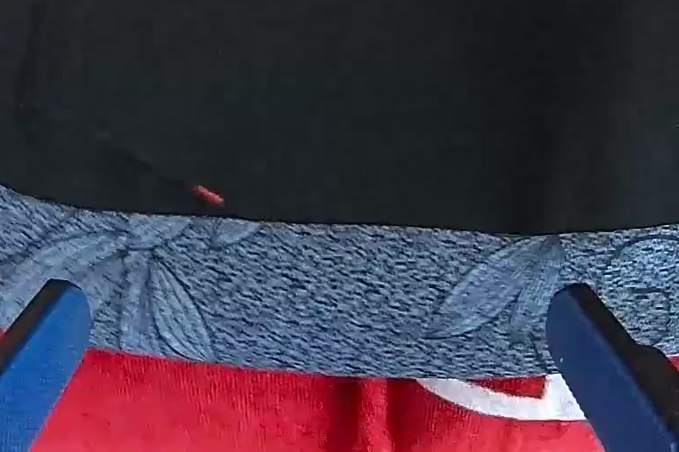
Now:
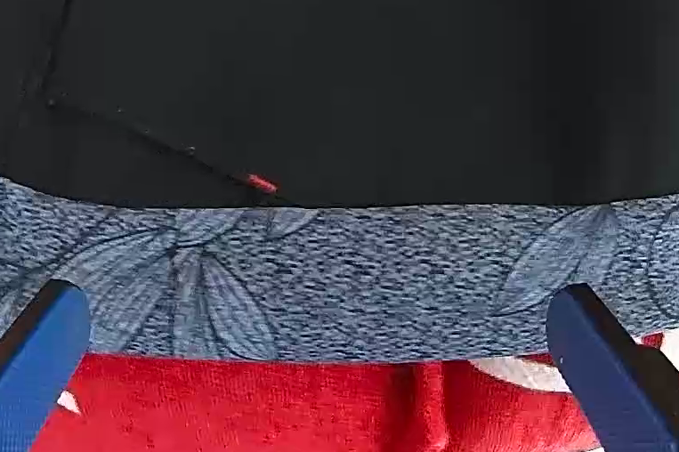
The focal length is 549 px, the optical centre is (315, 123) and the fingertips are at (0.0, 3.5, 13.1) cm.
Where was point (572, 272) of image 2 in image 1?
[512, 302]
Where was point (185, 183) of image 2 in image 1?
[139, 190]
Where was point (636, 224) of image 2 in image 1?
[584, 258]
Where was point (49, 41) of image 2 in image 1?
[26, 49]
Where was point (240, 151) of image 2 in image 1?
[192, 162]
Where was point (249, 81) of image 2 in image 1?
[203, 96]
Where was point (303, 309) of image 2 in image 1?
[239, 316]
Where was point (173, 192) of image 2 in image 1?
[128, 198]
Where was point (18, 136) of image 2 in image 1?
out of view
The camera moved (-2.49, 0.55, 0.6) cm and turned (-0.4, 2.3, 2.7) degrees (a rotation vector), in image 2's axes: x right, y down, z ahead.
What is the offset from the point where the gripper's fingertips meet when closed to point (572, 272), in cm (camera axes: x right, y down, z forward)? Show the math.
Same point in image 1: (512, 302)
Lens distortion: too large to triangulate
Depth by eye ≈ 16.5 cm
Right of the camera ≈ 8.6 cm
Down from the camera ≈ 5.0 cm
Offset = (right, down, depth) - fingertips = (8.6, 5.0, 16.5) - (0.0, 3.5, 13.1) = (8.6, 1.5, 3.4) cm
Would closing now pinch that exact spot? no
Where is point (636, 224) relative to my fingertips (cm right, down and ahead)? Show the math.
Same point in image 1: (584, 258)
Lens distortion: too large to triangulate
Depth by eye ≈ 16.6 cm
Right of the camera ≈ 11.2 cm
Down from the camera ≈ 3.5 cm
Offset = (right, down, depth) - fingertips = (11.2, 3.5, 16.6) - (0.0, 3.5, 13.1) = (11.2, 0.0, 3.5) cm
Would closing now pinch that exact spot? no
